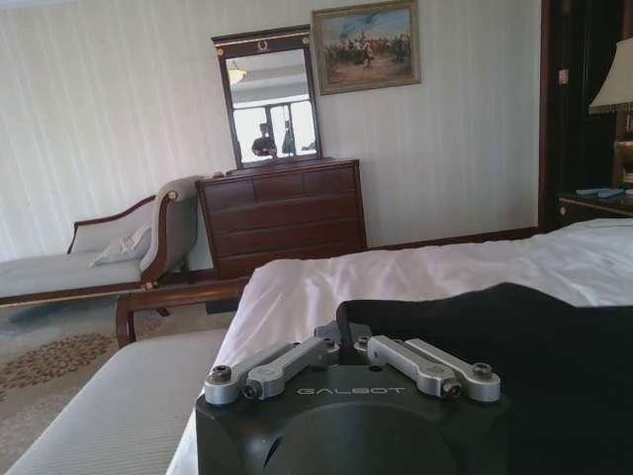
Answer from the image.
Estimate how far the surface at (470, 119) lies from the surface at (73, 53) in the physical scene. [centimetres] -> It comes to 313.8 cm.
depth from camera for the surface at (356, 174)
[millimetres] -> Roughly 2782 mm from the viewpoint.
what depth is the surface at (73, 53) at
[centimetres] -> Looks like 294.8 cm.
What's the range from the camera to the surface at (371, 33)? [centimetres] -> The surface at (371, 33) sits about 299.4 cm away.
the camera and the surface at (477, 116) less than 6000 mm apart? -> yes
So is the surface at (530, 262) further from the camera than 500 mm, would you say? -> yes
